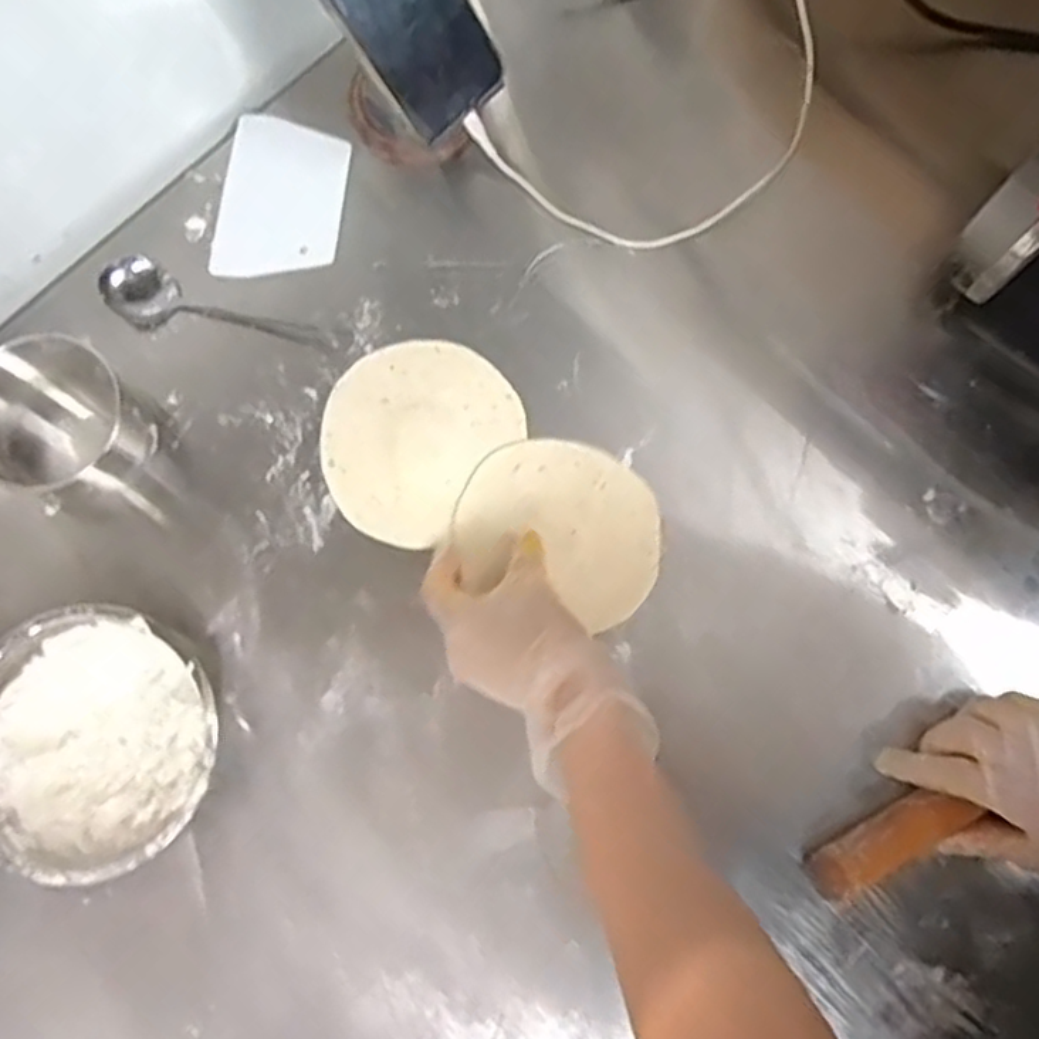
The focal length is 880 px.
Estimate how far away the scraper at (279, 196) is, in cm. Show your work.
Edges: (283, 118), (254, 278)
Actual size parallel to the image plane ≈ 11.3 cm
Size in pixels = √((283 − 254)² + (278 − 118)²) = 163 px
Depth = focal length × actual size ÷ size in pixels = 880 × 11.3 ÷ 163 = 61.0 cm
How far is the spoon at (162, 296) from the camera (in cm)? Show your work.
Edges: (119, 261), (331, 348)
Actual size parallel to the image plane ≈ 15.1 cm
Size in pixels = √((331 − 119)² + (348 − 261)²) = 229 px
Depth = focal length × actual size ÷ size in pixels = 880 × 15.1 ÷ 229 = 58.0 cm
